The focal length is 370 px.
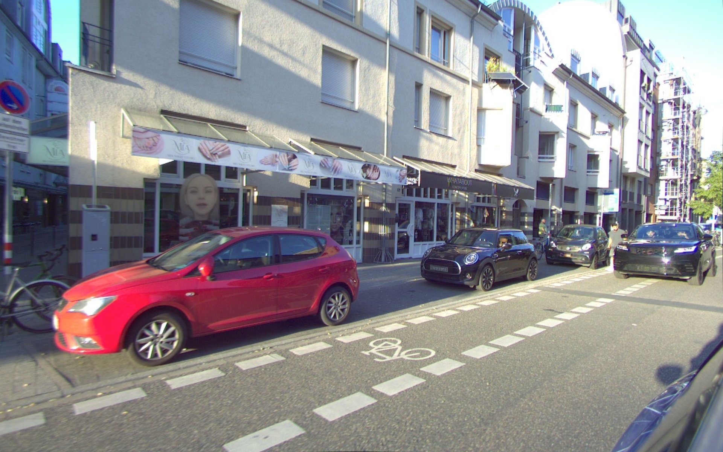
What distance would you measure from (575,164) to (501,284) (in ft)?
64.9

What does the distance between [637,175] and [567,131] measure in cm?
1736

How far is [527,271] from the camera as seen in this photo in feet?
32.7

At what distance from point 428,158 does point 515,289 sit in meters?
7.02

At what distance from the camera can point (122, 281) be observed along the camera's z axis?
13.0 feet

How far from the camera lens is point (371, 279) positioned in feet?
31.4

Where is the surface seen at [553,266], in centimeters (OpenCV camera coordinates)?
(698, 151, 1328)

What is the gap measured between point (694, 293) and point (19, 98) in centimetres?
1271

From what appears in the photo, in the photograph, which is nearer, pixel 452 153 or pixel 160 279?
pixel 160 279

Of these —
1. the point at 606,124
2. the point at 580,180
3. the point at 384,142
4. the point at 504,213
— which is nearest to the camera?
the point at 384,142

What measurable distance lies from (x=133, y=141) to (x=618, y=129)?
114 feet

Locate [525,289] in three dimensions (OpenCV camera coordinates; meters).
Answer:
(3.94, 1.53, 8.72)

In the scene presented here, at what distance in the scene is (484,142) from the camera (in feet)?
55.9

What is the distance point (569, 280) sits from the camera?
10147 millimetres

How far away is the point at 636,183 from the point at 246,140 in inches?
1515

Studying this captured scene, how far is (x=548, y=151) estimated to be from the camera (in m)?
22.6

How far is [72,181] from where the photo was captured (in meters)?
7.34

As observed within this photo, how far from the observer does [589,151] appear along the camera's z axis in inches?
1024

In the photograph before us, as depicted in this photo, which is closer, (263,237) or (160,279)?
(160,279)

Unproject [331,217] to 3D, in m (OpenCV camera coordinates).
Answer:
(-0.82, -0.14, 12.33)

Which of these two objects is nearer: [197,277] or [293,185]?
[197,277]

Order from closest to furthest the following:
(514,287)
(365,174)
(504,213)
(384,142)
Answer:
(514,287) → (365,174) → (384,142) → (504,213)

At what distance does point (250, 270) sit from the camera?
479cm
